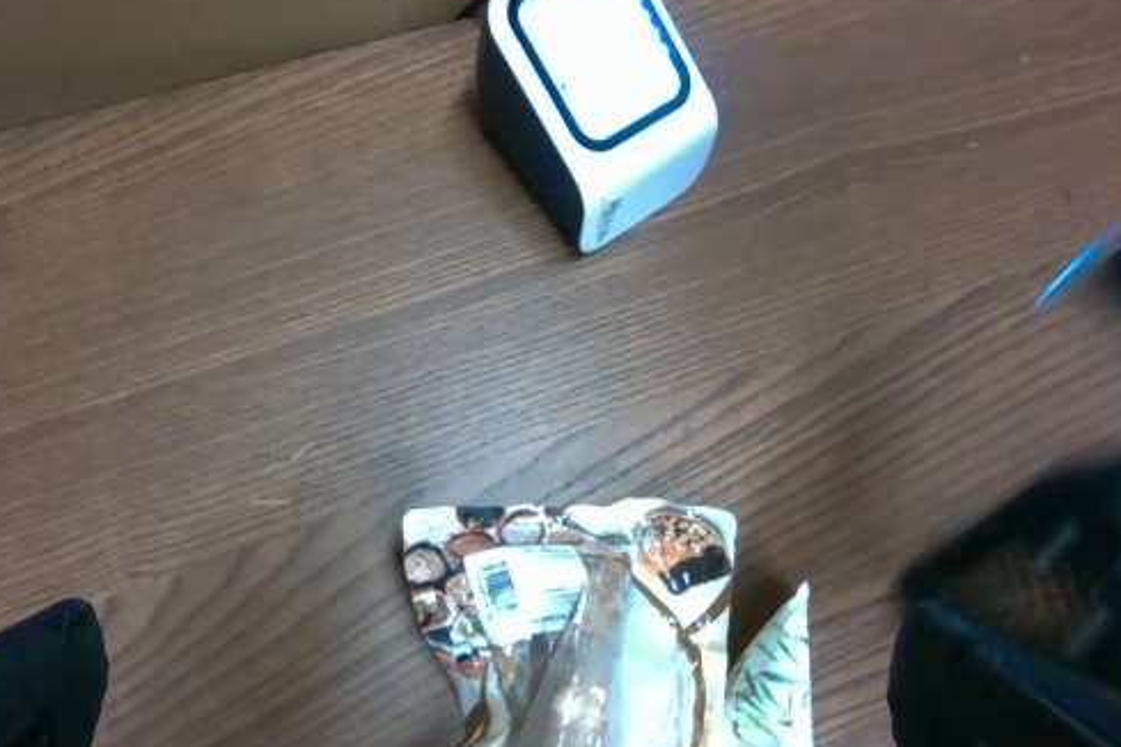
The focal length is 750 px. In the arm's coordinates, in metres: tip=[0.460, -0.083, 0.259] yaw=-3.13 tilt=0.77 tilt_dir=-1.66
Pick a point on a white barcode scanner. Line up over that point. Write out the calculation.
White barcode scanner: at (599, 111)
Where the gripper would land: (427, 626)
Offset right in the picture ≈ 0.072 m
Offset up in the picture ≈ 0.232 m
Picture right, in the arm's axes = (cos(yaw), sin(yaw)) = (cos(-3.13), sin(-3.13)) = (-1.000, -0.012)
Picture up, in the arm's axes = (-sin(yaw), cos(yaw)) = (0.012, -1.000)
Move = offset right · picture right + offset up · picture up = 0.072 · (-1.000, -0.012) + 0.232 · (0.012, -1.000) = (-0.069, -0.233) m
New position = tip + move = (0.460, -0.083) + (-0.069, -0.233) = (0.391, -0.316) m
Distance to move = √((-0.069)² + (-0.233)²) = 0.243 m
Lined up before the move (within 0.02 m)? 0.243 ≥ 0.02, so no
